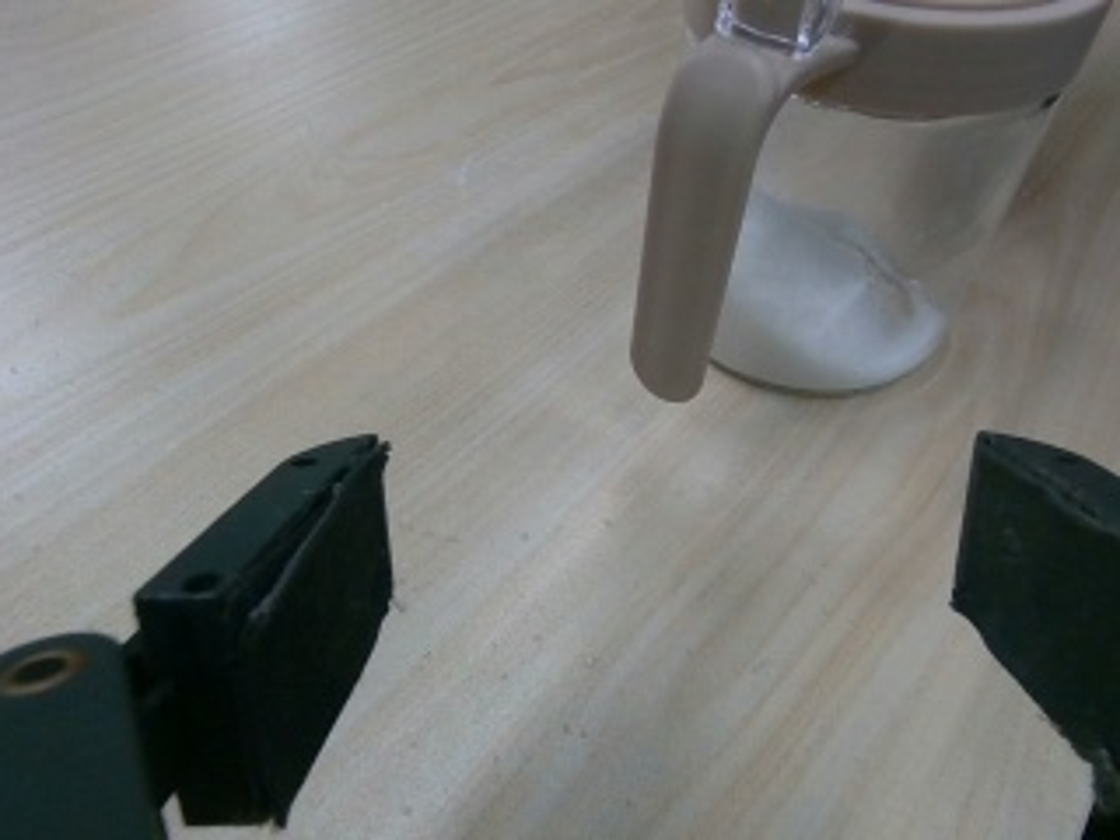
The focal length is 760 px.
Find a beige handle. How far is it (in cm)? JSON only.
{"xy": [736, 78], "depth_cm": 11.6}
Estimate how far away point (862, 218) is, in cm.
15.6
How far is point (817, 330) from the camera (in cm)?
17.9
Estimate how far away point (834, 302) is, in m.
0.172
